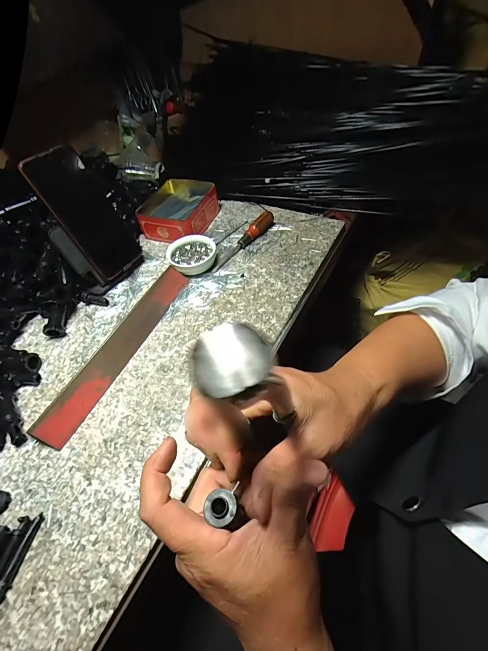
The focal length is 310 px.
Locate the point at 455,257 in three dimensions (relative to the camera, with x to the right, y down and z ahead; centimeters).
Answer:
(54.9, -17.6, 81.2)

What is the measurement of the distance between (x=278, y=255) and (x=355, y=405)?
322 millimetres

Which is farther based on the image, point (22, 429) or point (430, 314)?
point (22, 429)

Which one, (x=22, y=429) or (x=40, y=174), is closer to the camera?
(x=22, y=429)

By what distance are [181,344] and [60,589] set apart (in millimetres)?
243

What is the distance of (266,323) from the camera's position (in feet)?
1.311

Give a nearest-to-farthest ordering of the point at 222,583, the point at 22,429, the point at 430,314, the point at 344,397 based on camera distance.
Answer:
the point at 222,583 → the point at 344,397 → the point at 430,314 → the point at 22,429

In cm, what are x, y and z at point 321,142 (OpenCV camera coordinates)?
(14.3, -33.7, 57.4)

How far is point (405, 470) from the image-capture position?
0.264m

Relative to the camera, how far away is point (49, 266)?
45.6 cm

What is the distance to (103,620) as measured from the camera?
0.774 feet

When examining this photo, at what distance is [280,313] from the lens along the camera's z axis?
0.410m

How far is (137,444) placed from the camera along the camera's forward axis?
31.8 centimetres

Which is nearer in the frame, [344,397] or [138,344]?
[344,397]

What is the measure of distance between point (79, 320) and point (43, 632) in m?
0.322

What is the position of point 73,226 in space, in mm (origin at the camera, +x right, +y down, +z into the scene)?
(-228, -133, 423)

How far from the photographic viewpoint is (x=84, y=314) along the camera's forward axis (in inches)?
17.60

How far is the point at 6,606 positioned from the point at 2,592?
0.41 inches

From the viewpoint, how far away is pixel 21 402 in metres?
0.365

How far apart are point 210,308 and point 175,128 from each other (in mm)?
522

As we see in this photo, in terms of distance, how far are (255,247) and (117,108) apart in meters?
0.494

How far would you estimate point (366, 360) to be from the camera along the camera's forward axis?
0.252 meters

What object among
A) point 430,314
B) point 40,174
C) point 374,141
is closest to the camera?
point 430,314
